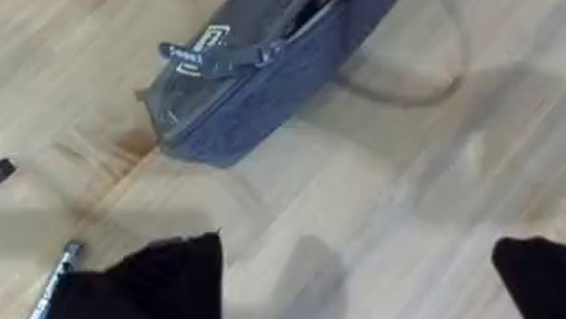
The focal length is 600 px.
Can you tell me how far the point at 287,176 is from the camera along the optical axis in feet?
1.361

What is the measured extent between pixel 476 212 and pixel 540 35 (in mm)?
156

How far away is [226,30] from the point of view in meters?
0.360

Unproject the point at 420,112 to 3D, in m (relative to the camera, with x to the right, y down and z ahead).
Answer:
(0.100, -0.034, 0.456)

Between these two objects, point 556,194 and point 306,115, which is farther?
point 556,194

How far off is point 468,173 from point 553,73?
0.378 feet

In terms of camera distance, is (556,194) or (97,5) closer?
(97,5)

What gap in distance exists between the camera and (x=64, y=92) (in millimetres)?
376

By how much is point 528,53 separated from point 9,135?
0.391 metres

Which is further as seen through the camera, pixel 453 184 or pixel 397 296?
pixel 453 184

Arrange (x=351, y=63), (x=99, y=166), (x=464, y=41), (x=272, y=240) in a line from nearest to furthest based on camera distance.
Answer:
(x=99, y=166) < (x=272, y=240) < (x=351, y=63) < (x=464, y=41)

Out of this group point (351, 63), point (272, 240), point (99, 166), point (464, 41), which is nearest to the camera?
point (99, 166)

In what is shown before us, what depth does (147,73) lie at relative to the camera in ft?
1.297

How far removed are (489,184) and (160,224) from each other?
0.248 m

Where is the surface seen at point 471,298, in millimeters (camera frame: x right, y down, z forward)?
(136, 101, 444)

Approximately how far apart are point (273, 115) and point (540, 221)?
9.43 inches

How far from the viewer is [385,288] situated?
0.424 m

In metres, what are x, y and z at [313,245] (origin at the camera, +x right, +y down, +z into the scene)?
(0.020, 0.060, 0.412)

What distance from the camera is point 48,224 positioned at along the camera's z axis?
14.12 inches

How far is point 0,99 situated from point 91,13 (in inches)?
3.19

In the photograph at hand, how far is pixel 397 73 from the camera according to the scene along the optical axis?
45.6 cm

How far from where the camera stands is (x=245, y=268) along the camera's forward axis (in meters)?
0.394

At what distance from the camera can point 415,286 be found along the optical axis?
43.1 cm
